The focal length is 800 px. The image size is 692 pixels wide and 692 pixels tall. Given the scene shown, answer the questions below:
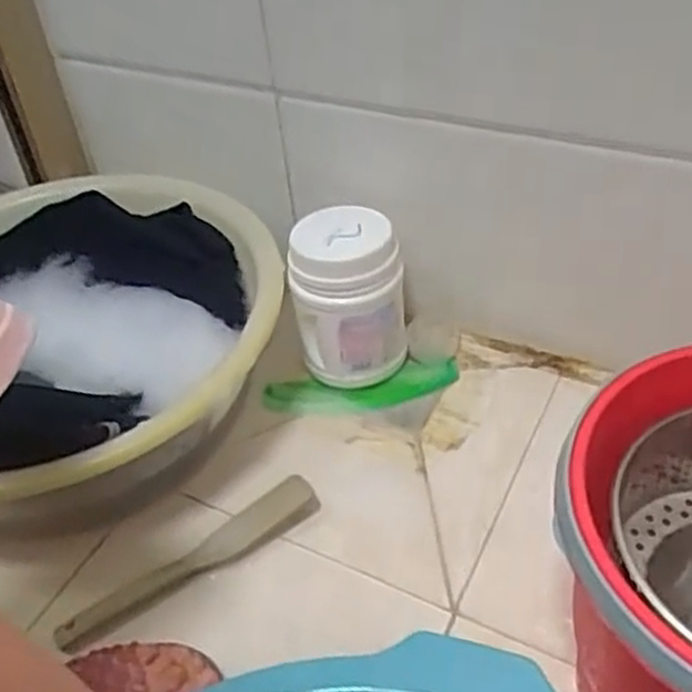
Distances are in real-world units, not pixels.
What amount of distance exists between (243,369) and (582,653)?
349mm

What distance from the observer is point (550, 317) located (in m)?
0.80

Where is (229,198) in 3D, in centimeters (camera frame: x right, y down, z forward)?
(-12.4, -15.7, 84.5)

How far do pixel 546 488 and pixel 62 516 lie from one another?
0.43 meters

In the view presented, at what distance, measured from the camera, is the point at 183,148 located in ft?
2.83

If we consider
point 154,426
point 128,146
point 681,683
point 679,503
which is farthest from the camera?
point 128,146

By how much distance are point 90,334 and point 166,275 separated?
3.94 inches

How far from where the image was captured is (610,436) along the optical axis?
50.1cm

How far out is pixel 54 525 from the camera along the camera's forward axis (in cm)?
71.7

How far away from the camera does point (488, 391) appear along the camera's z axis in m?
0.80

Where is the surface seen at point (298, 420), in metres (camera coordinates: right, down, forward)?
(-0.046, 0.072, 0.787)

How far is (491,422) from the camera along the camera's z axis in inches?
30.01

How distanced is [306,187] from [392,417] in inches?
9.95

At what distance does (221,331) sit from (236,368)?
0.08 m

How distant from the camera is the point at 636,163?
0.65 metres

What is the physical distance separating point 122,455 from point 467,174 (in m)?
0.39

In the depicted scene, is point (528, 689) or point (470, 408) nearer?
point (528, 689)

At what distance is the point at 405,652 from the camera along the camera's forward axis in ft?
1.37

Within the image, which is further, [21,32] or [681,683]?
[21,32]

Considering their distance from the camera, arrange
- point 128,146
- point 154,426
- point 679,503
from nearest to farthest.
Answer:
point 679,503
point 154,426
point 128,146

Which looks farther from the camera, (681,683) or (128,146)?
(128,146)

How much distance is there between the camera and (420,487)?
2.393 ft

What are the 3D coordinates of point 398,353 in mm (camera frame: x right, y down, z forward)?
(51, 7, 794)
